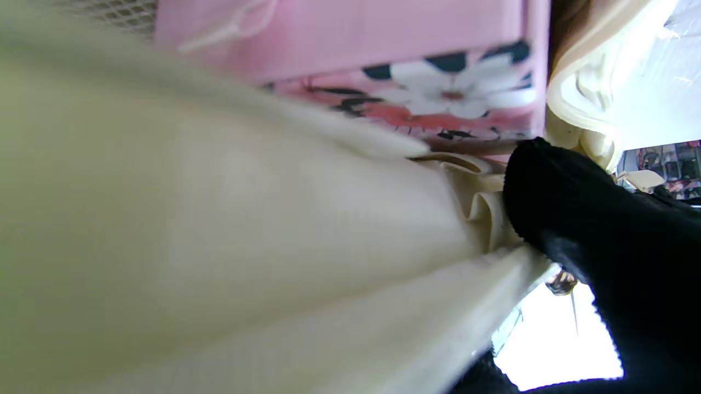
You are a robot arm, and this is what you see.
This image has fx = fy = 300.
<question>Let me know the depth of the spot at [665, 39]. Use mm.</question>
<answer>~227 mm</answer>
